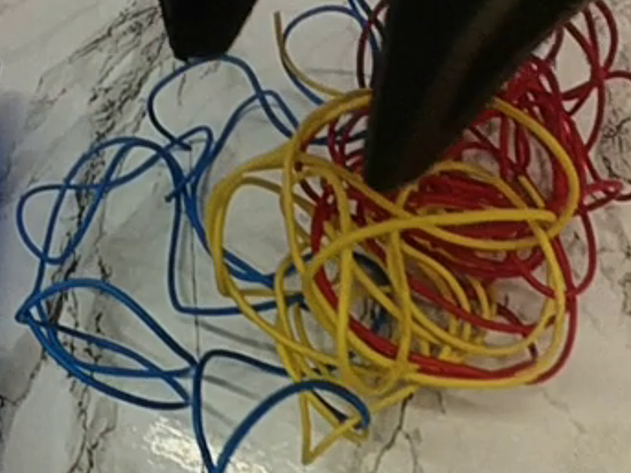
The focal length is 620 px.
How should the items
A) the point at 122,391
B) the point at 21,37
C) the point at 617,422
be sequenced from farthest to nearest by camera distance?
the point at 21,37, the point at 122,391, the point at 617,422

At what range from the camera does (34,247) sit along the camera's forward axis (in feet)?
0.638

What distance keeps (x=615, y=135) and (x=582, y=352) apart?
6.9 centimetres

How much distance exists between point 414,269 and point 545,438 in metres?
0.053

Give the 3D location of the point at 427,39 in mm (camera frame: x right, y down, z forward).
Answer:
(14, -25, 76)

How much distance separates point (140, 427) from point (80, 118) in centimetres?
12.0

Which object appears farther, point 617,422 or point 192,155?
point 192,155

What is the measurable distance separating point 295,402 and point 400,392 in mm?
28

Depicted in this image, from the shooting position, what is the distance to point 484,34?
0.243 ft

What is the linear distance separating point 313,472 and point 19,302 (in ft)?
0.364

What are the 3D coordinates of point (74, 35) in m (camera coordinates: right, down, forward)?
(-0.102, -0.087, 0.243)

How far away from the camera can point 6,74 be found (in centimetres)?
24.2

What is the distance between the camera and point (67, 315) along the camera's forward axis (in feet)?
0.593

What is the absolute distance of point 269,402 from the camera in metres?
0.157

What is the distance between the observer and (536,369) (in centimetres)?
13.0

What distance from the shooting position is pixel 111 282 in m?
0.183

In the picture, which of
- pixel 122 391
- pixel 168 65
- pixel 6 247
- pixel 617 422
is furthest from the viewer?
pixel 168 65

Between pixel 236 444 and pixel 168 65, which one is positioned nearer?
pixel 236 444

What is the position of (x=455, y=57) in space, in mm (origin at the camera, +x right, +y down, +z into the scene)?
(18, -23, 77)

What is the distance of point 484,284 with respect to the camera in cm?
14.6

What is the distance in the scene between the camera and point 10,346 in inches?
7.05

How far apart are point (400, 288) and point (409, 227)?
1.5cm

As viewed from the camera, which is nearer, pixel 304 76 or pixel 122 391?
pixel 122 391
